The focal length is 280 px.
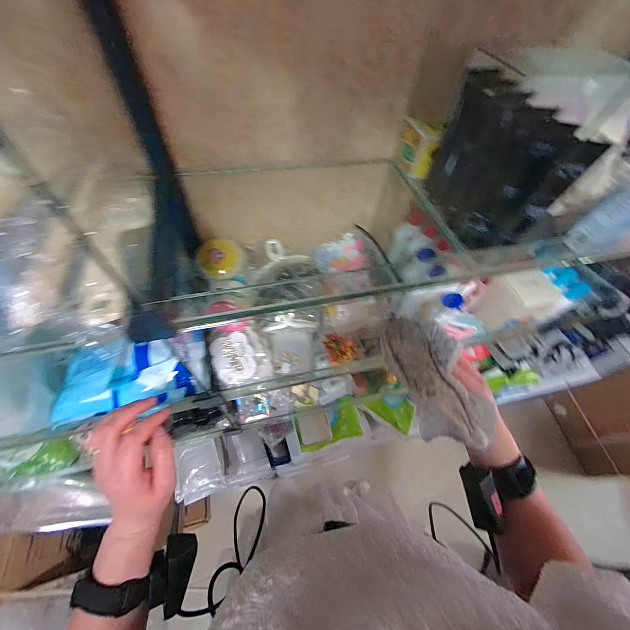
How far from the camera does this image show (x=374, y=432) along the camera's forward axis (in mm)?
1084

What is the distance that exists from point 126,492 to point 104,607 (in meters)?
0.109

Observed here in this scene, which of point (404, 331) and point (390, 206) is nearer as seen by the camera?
point (404, 331)

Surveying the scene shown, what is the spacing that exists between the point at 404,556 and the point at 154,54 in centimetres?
52.0

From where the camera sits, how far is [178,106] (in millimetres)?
330

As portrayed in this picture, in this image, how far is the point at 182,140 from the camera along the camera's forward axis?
1.187 ft

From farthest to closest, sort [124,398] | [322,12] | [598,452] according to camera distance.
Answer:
[598,452]
[124,398]
[322,12]

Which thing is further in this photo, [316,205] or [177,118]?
[316,205]

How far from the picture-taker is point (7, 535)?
644 mm

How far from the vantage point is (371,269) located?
512 millimetres

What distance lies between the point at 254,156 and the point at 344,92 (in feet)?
0.479

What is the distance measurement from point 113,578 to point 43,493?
657mm

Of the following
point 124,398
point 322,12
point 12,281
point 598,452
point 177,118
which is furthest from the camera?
point 598,452

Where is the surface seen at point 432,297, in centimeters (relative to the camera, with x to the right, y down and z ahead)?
(20.2, -2.9, 48.4)

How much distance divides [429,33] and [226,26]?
236mm

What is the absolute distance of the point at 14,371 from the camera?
35.0cm

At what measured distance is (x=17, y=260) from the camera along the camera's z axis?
19.8cm

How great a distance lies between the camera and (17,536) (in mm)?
648

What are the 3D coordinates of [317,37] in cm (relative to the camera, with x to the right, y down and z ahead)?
(0.3, -31.5, 31.8)

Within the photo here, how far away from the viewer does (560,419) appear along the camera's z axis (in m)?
1.467

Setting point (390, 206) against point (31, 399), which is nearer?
point (31, 399)

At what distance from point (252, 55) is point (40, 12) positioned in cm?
18.9

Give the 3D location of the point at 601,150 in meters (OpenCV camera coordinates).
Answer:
(0.237, -0.136, 0.232)
